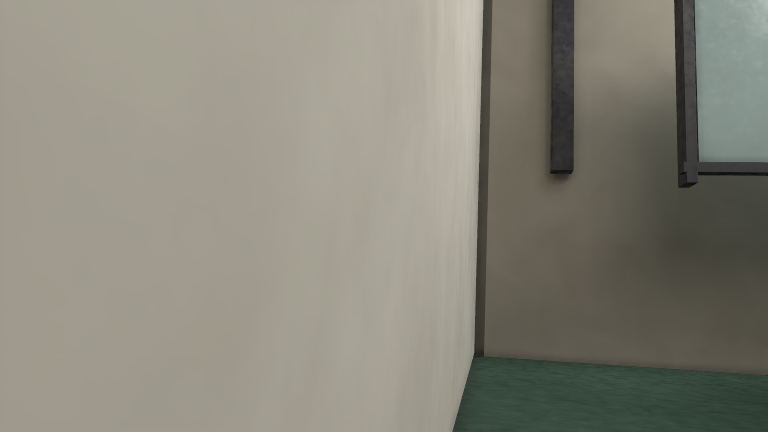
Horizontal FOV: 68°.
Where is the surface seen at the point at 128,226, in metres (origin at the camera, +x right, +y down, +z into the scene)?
(-0.050, 0.002, 0.112)

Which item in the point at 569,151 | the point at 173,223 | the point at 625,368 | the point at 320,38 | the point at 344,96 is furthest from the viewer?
the point at 569,151

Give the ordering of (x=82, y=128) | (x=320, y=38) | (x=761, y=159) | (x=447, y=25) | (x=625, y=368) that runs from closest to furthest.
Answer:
(x=82, y=128) < (x=320, y=38) < (x=447, y=25) < (x=761, y=159) < (x=625, y=368)

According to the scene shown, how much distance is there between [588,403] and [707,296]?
136.7 centimetres

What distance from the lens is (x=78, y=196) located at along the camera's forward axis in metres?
0.098

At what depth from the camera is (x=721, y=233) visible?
264.2 centimetres

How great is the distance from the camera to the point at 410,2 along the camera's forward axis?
1.551ft

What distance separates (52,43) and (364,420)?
285 millimetres

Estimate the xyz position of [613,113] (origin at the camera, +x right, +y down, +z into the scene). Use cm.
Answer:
(113.0, -50.5, 280.7)

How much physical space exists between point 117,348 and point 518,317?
9.097 feet

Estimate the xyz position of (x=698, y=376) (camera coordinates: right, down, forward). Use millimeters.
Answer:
(1309, 668, 2372)

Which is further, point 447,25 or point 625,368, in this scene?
point 625,368

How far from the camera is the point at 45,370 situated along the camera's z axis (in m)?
0.092

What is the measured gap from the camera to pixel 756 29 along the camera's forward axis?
7.110ft

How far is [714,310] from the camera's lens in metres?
2.601

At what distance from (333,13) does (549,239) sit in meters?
2.668

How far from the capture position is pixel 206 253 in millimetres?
143

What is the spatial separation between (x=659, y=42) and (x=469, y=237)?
1.685 meters

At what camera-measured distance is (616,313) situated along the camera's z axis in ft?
8.775

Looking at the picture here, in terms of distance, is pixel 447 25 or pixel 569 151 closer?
pixel 447 25

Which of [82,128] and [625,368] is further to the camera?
[625,368]

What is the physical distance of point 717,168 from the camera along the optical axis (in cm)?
210.4

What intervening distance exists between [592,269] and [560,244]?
0.187m
